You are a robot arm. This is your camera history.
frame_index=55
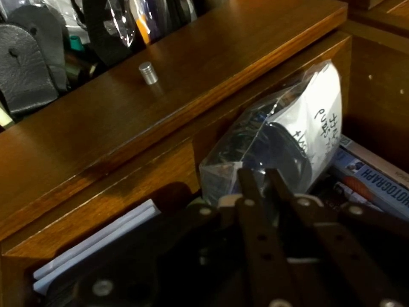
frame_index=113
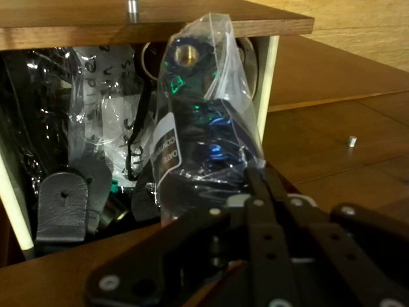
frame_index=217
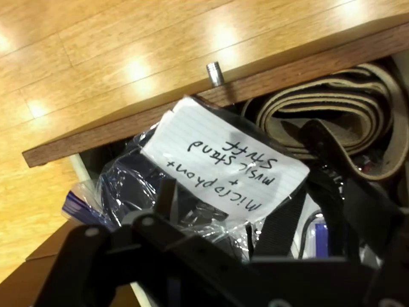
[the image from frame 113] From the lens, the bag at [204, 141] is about 172 mm away.
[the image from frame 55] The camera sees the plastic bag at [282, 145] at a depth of 224 mm.
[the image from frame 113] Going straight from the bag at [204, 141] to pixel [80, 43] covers 143 mm.
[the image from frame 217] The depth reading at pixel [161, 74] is 1259 mm.
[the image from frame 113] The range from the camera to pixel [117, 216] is 389 mm.
